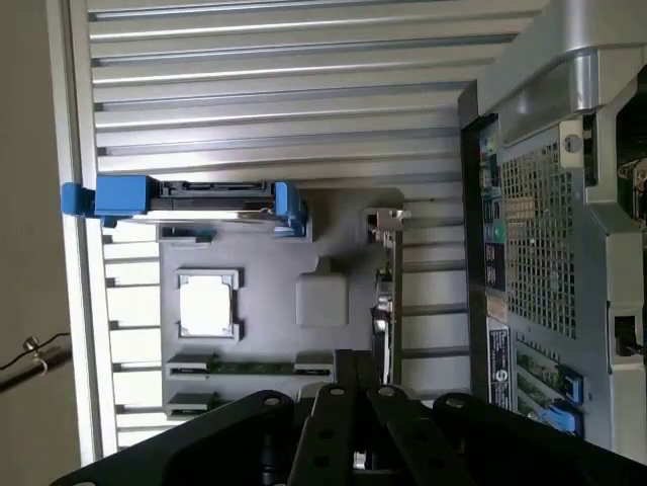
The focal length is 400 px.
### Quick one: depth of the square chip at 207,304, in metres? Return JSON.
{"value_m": 0.343}

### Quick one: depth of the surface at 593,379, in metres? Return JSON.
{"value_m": 0.204}

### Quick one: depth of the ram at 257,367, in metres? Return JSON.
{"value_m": 0.349}

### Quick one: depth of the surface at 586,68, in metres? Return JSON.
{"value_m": 0.192}

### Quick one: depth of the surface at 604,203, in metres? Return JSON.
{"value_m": 0.202}

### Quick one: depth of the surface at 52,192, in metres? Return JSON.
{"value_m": 1.254}

